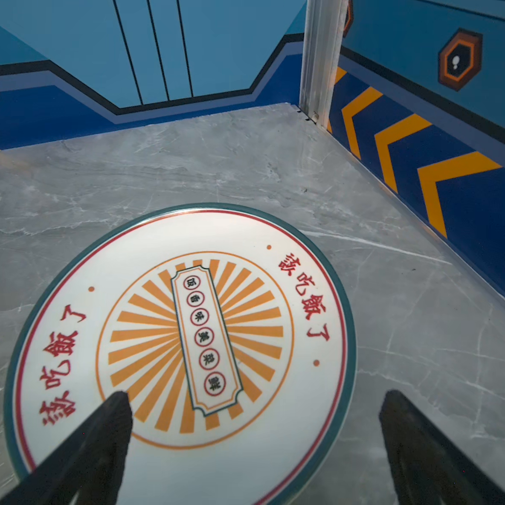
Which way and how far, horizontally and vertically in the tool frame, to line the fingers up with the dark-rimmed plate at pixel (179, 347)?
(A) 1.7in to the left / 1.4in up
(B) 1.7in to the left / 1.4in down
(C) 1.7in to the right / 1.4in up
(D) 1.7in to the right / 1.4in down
B
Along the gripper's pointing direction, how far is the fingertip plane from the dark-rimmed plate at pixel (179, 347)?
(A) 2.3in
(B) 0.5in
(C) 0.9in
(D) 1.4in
A
